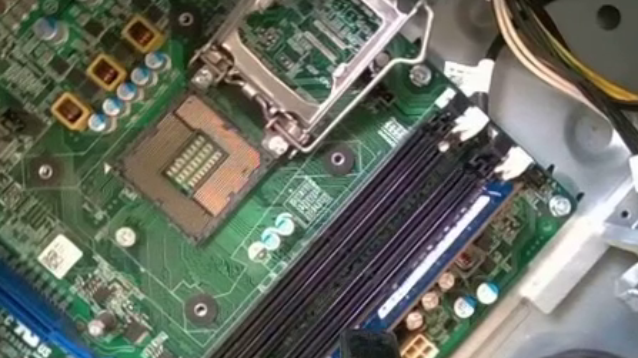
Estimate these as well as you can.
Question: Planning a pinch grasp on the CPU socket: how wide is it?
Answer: 4.1 centimeters.

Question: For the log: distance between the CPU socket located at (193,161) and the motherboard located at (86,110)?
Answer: 4.1 centimeters.

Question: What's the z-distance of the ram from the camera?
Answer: 18.6 centimeters.

